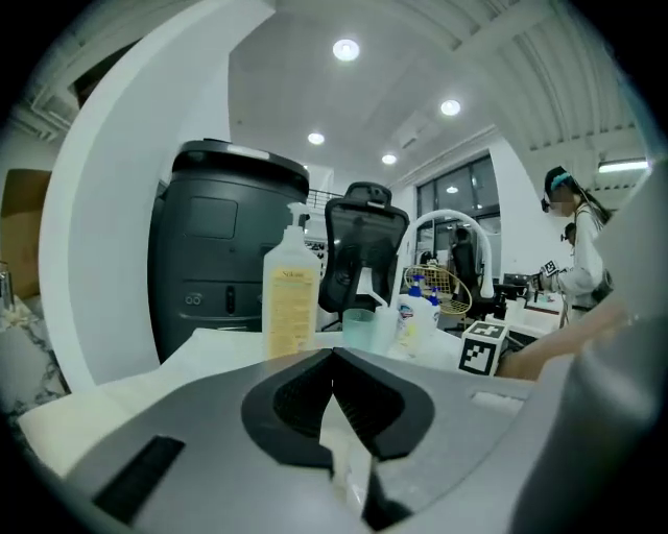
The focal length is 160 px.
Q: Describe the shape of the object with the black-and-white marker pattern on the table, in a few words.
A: A cube
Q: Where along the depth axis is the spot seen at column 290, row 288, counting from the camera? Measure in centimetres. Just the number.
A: 24.7
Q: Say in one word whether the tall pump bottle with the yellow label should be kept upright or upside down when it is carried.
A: Upright
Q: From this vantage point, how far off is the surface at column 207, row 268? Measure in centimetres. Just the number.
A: 39.7
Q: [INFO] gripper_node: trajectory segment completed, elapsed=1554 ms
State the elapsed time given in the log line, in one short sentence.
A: The elapsed time was 1554 ms.
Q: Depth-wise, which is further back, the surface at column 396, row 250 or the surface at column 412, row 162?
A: surface at column 412, row 162
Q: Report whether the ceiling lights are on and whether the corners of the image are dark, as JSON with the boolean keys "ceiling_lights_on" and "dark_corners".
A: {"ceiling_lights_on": true, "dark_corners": true}
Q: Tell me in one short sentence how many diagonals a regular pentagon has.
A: A regular pentagon has five diagonals.
